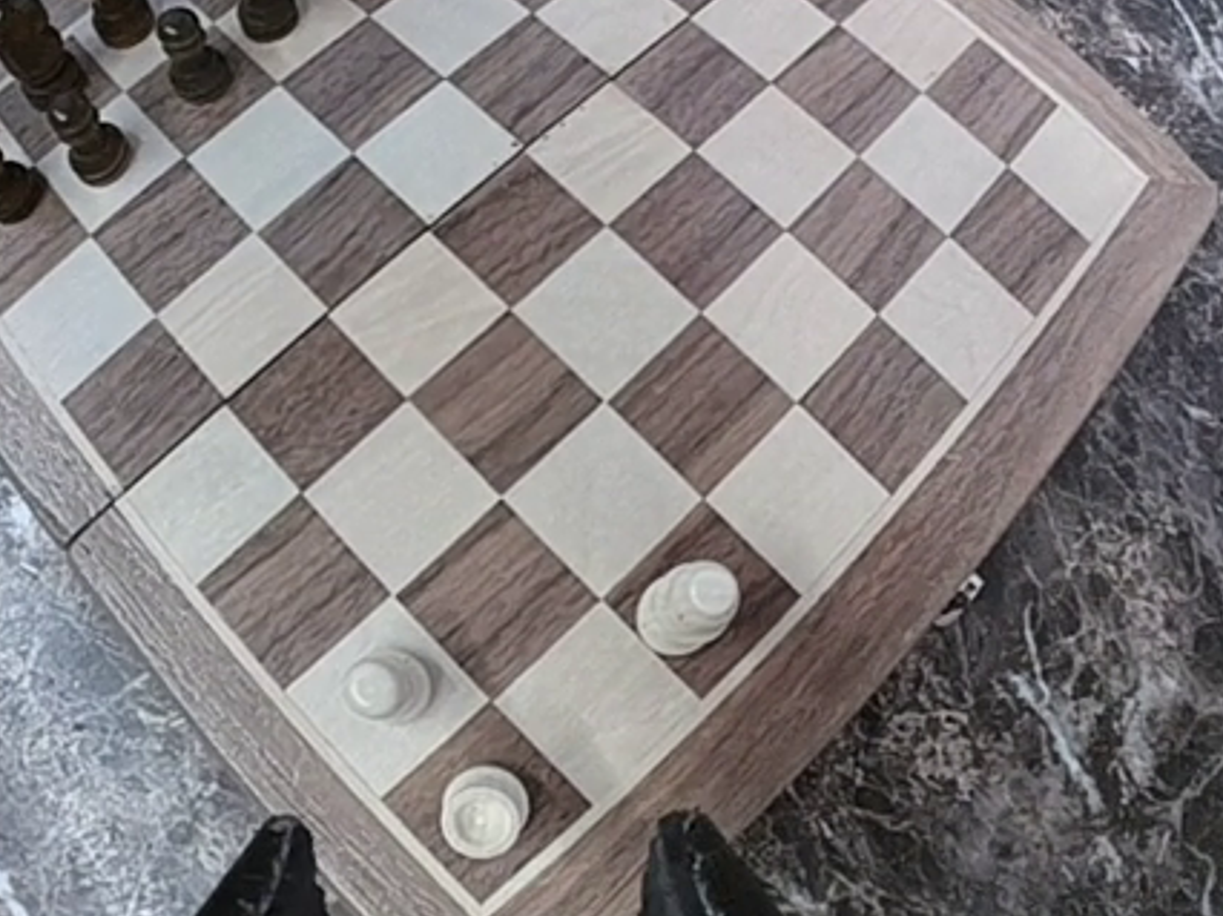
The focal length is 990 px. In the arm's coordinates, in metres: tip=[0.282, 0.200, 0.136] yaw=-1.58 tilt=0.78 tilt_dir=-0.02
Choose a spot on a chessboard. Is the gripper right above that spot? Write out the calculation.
Chessboard: at (664, 231)
Where the gripper would land: (483, 780)
Error right in the picture ≈ 0.042 m
Error up in the picture ≈ 0.120 m
Picture right, in the arm's axes = (cos(yaw), sin(yaw)) = (cos(-1.58), sin(-1.58)) = (-0.009, -1.000)
Picture up, in the arm's axes = (-sin(yaw), cos(yaw)) = (1.000, -0.009)
Move = error right * picture right + error up * picture up = 0.042 * (-0.009, -1.000) + 0.120 * (1.000, -0.009) = (0.120, -0.043) m
Target = tip + move = (0.282, 0.200) + (0.120, -0.043) = (0.402, 0.157) m
Distance to move = sqrt(0.120^2 + (-0.043)^2) = 0.127 m
Lined up (within 0.02 m)? 0.127 >= 0.02, so no
